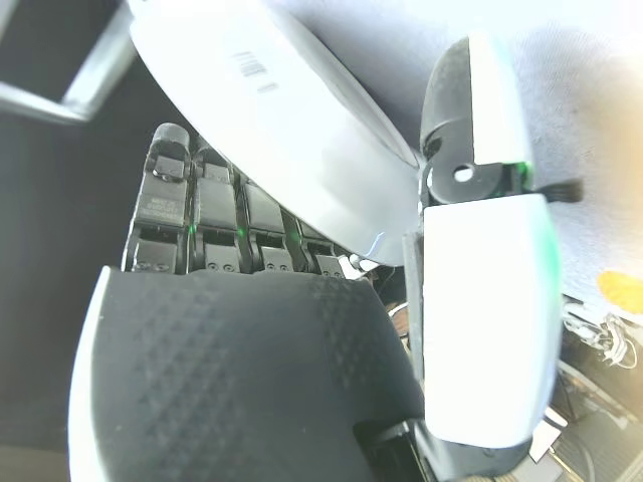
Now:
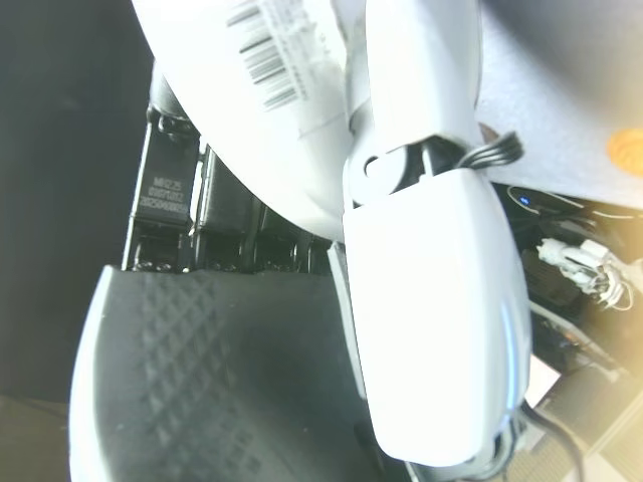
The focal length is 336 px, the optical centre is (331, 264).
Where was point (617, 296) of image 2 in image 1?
[621, 354]
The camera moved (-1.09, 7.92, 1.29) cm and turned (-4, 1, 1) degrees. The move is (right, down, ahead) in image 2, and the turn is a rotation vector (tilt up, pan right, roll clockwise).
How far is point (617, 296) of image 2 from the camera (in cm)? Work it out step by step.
Same point in image 1: (621, 354)
Lens distortion: too large to triangulate
Depth ≈ 90.6 cm
